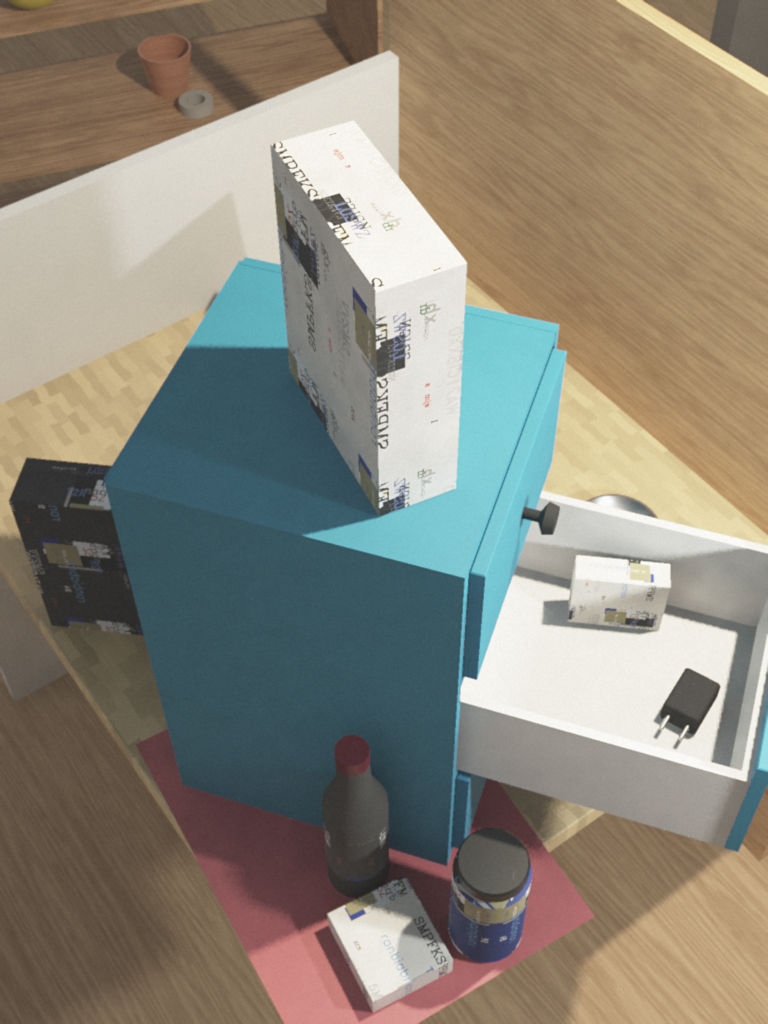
What width must the gripper clear to close on the jar at [489, 894] (meters)? Leave out the unit. 0.066
What width must the gripper clear to close on the box at [389, 943] (meters)? Leave out the unit. 0.084
If I'm looking through this camera, how far away is the box at [389, 943] (meters)? Leave out the unit. 1.238
How far back from the lens is the charger (meters)? Leave out the unit. 1.209
